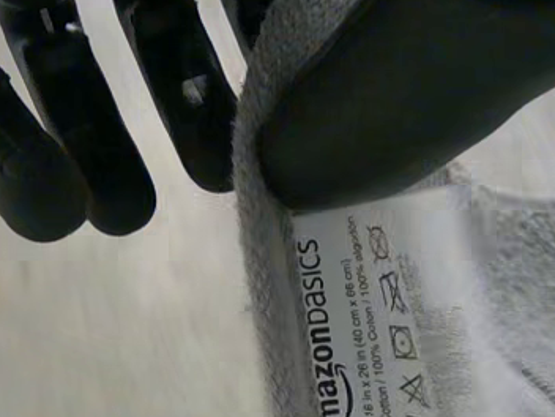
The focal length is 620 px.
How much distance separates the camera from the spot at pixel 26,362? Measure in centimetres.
51.3
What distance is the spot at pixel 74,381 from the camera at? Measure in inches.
20.0
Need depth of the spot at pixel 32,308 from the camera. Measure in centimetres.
54.2
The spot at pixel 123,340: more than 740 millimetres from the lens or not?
No
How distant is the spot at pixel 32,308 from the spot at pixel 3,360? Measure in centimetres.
5.3
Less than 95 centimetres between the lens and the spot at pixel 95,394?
Yes
